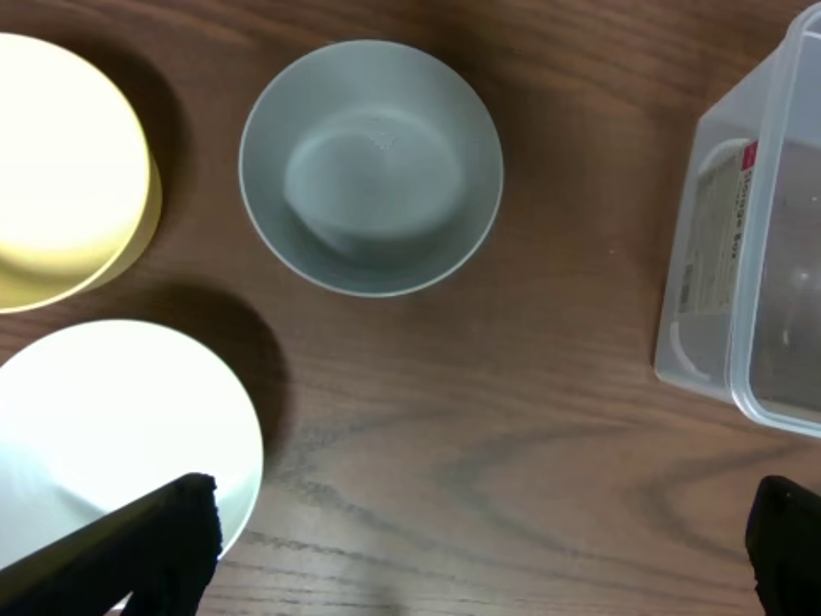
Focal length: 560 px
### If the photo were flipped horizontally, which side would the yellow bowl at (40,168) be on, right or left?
Right

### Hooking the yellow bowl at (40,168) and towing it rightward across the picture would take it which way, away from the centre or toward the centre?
Toward the centre

